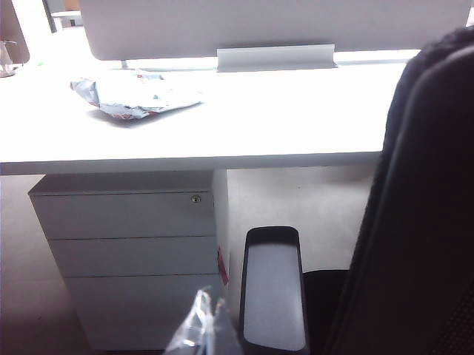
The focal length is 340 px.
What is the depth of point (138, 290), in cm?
89.7
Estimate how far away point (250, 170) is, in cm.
213.2
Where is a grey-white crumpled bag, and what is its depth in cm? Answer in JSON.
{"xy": [137, 97], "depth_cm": 69.7}
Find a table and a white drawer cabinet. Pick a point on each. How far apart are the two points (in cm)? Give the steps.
Table: pixel (244, 126), depth: about 63.7 cm
White drawer cabinet: pixel (129, 252), depth: about 82.5 cm
Offset in the image plane: about 39.7 cm
Depth offset = 82.5 - 63.7 = 18.8 cm
Straight-line distance = sqrt(offset in the image plane^2 + depth offset^2) = sqrt(39.7^2 + 18.8^2) = 43.9 cm
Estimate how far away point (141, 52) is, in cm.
110.8
